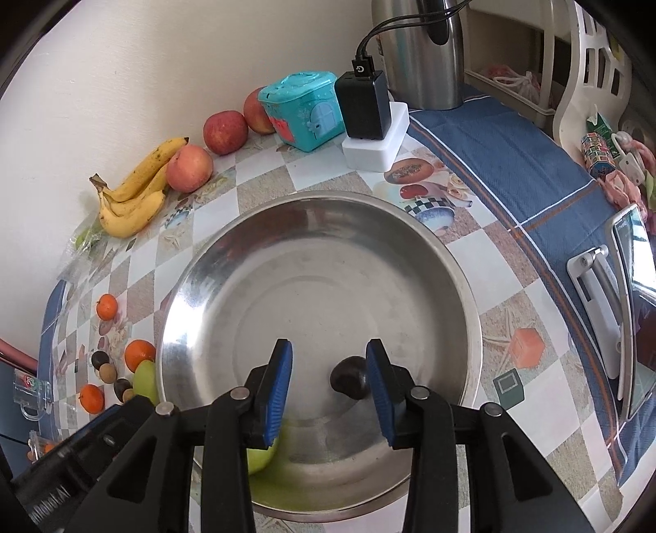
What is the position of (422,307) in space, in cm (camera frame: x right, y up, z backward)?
(6.3, -1.7, -15.7)

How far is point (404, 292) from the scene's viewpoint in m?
0.168

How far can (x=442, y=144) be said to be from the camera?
0.750 ft

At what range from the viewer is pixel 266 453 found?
12.2 centimetres

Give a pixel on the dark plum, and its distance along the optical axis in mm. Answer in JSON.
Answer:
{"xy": [349, 381], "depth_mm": 137}

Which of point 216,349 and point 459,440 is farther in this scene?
point 216,349

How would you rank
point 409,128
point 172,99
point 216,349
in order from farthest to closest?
point 172,99 → point 409,128 → point 216,349

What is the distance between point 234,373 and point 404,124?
1.008 feet

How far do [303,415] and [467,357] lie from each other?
10.9 cm

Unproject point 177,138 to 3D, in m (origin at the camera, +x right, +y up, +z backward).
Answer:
(-0.235, 0.225, -0.296)

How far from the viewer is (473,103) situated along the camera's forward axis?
0.260m

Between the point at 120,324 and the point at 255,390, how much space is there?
0.960 feet

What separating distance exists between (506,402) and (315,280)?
0.544ft

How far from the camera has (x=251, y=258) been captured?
0.693 feet

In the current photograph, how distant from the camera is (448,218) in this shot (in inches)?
7.34

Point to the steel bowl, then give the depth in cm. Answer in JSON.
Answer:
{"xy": [197, 287], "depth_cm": 19.7}

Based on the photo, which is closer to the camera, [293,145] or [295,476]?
[295,476]

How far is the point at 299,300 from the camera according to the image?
19.0 centimetres

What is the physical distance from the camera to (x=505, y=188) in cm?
18.4
